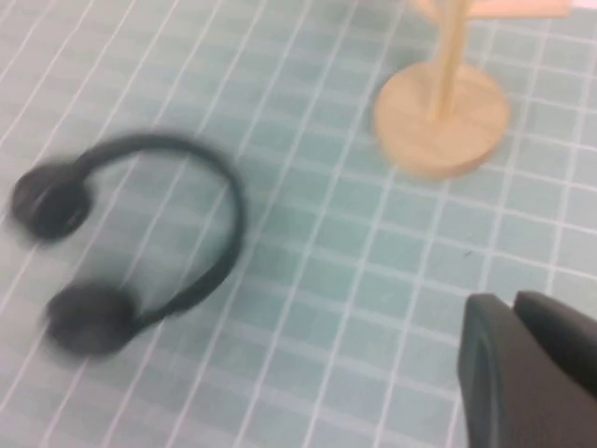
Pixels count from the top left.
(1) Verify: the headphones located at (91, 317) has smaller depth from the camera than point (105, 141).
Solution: yes
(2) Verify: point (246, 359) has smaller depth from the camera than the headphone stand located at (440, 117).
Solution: yes
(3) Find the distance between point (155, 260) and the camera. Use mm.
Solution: The camera is 464 mm from point (155, 260).
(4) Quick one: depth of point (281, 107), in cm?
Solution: It's roughly 52.9 cm from the lens.
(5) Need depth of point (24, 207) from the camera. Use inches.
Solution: The depth is 17.9 in.
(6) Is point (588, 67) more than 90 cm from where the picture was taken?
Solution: no
